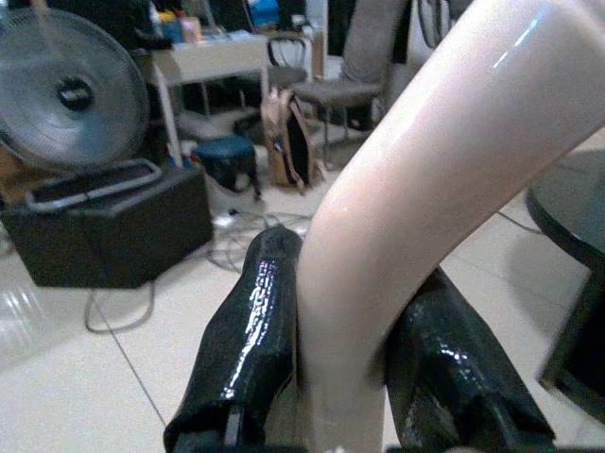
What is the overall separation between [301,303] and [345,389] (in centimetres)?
2.0

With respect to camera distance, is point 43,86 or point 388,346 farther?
point 43,86

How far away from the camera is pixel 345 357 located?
70mm

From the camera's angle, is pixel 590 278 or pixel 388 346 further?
pixel 590 278

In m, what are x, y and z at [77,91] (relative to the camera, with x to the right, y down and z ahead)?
(-0.615, -0.361, 1.043)

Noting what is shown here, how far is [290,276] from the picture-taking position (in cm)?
6.7

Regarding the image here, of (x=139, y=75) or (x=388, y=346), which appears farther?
(x=139, y=75)

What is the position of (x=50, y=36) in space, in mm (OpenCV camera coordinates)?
(-673, -499, 1020)

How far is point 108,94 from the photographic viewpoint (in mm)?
1114

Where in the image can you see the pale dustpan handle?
(425, 170)

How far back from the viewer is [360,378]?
7.3cm

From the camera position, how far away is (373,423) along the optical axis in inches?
3.34

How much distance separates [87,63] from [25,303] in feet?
2.461

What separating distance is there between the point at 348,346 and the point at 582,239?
907mm

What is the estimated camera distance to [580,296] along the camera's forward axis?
80.8cm

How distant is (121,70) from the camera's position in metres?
1.140

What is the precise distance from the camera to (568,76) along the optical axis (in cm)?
7.2

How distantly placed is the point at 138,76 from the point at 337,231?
131.2 cm
